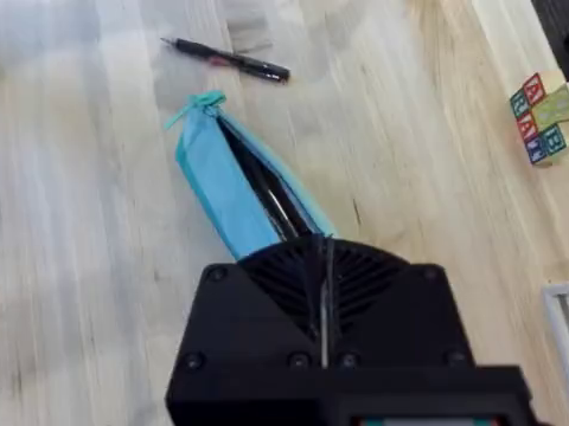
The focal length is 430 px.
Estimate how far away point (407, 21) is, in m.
0.546
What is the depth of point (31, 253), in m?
0.404
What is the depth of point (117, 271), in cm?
41.3
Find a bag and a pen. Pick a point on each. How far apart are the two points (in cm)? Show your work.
Bag: pixel (238, 178), depth ≈ 36.9 cm
Pen: pixel (228, 59), depth ≈ 48.4 cm
Gap across the image ≈ 14.4 cm
Depth gap = 48.4 - 36.9 = 11.5 cm
Total distance = √(gap across the image² + depth gap²) = √(14.4² + 11.5²) = 18.4 cm
